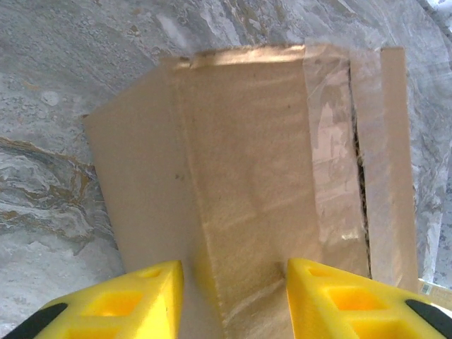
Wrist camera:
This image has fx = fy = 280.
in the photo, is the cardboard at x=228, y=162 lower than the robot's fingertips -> no
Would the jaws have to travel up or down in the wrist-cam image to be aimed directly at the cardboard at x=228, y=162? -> up
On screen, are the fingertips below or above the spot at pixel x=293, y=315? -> above
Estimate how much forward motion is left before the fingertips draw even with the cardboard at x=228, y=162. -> approx. 11 millimetres
